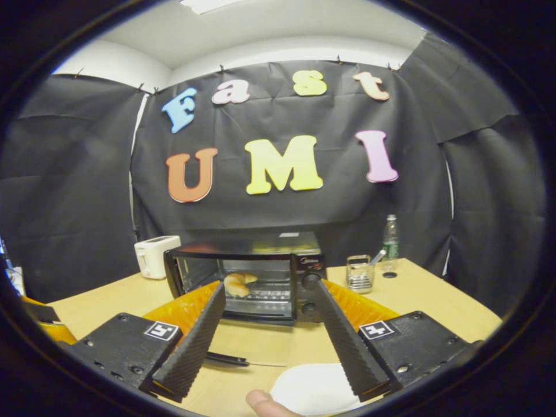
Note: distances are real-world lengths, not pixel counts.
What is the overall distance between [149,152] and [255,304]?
1.151 metres

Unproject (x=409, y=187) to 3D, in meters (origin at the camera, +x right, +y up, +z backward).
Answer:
(0.657, 0.120, -0.752)

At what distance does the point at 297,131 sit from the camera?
880mm

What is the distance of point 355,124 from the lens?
832 mm

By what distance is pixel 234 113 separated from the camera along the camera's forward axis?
928 millimetres

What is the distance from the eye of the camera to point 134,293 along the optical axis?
1.354 ft

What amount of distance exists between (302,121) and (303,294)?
90.8 centimetres

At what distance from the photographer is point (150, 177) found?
0.901 m

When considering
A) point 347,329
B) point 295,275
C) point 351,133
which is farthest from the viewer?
point 351,133

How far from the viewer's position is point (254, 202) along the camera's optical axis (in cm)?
87.2

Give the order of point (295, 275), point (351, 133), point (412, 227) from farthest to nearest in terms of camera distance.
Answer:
point (351, 133) > point (412, 227) > point (295, 275)

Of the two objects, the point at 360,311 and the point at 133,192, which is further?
the point at 133,192

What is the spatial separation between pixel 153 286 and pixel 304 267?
0.568 metres

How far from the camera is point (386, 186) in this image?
2.567 ft

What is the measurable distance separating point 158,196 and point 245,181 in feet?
1.768

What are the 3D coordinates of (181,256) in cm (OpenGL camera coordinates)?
(-20.3, -11.5, -34.3)

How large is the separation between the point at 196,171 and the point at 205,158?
3.56 inches

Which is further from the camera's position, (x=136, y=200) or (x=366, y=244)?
(x=136, y=200)

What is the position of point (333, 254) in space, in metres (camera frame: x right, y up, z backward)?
(0.257, -0.238, -0.804)

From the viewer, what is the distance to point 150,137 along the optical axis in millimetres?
926

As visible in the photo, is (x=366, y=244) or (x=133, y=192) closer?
(x=366, y=244)

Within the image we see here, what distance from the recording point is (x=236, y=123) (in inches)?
36.31

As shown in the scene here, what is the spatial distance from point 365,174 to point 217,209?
750 millimetres
